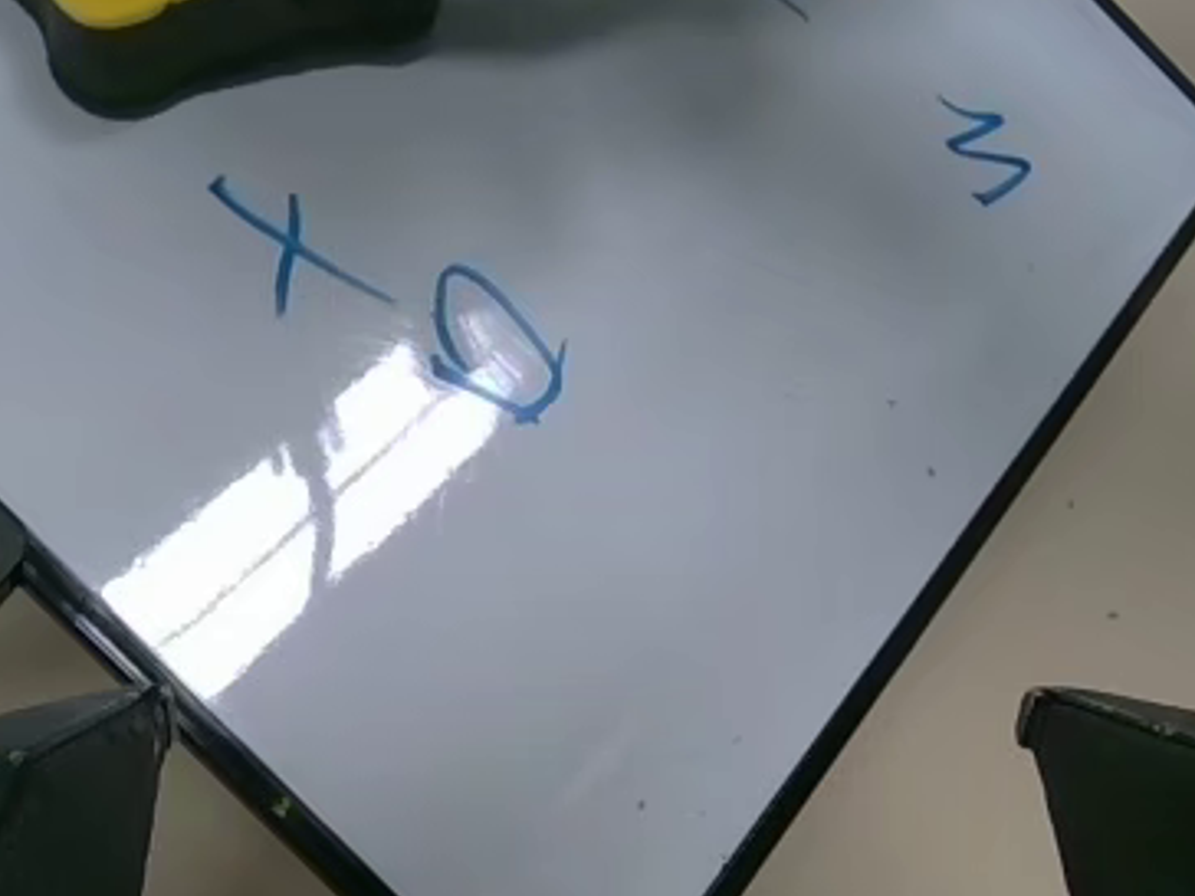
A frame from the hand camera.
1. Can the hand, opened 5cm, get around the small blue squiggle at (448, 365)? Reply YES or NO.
YES
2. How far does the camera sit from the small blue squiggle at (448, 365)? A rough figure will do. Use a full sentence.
The small blue squiggle at (448, 365) has a depth from the camera of 20cm.
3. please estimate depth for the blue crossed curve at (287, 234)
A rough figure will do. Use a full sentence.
Seen from the camera, the blue crossed curve at (287, 234) lies at a depth of 20cm.
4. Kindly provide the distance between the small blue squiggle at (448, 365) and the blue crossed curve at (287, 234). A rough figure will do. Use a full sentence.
The segment joining the small blue squiggle at (448, 365) and the blue crossed curve at (287, 234) has a length of 3cm.
